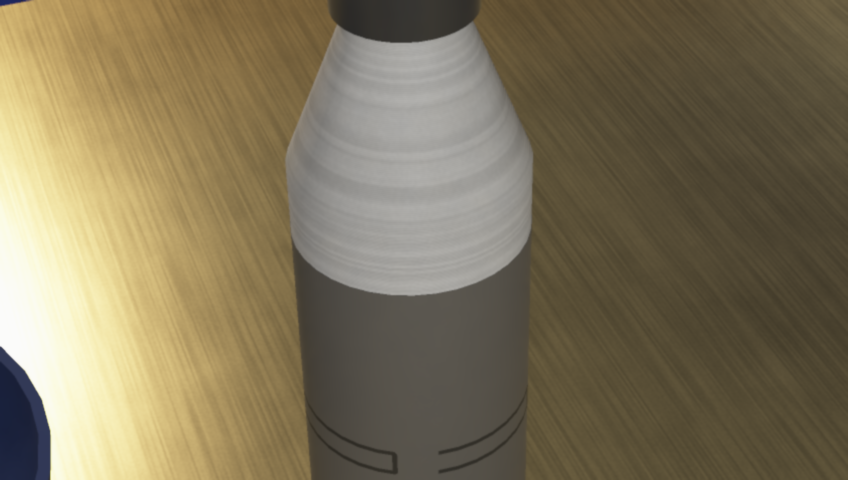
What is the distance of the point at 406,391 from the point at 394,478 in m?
0.026

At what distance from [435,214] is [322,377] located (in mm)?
56

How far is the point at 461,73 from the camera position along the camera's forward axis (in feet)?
1.090

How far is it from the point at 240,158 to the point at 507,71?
0.101m

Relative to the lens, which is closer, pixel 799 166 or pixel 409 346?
pixel 409 346

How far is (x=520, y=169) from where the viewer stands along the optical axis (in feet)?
1.141

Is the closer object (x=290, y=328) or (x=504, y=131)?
(x=504, y=131)

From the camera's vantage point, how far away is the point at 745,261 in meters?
0.508

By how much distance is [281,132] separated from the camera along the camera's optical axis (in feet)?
1.859

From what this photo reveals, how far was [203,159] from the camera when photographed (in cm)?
55.5

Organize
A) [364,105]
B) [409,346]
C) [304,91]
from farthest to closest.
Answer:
[304,91], [409,346], [364,105]

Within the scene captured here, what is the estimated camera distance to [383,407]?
367mm

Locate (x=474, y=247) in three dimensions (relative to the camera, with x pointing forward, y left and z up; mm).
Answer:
(344, -10, -2)

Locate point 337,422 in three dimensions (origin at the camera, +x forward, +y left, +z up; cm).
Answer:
(37.7, 1.9, -4.0)

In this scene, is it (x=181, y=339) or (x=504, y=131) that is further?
(x=181, y=339)

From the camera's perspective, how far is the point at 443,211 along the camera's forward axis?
1.105 ft

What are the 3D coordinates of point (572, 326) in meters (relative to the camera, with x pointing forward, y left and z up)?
(0.486, -0.042, -0.024)

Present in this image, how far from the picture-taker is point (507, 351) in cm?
36.9

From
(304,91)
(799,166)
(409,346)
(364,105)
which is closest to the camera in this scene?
(364,105)

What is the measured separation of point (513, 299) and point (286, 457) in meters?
0.110

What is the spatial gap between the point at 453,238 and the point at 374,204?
0.017 metres

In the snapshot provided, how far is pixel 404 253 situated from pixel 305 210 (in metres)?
0.023

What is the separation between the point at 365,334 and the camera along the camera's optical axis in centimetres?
35.5
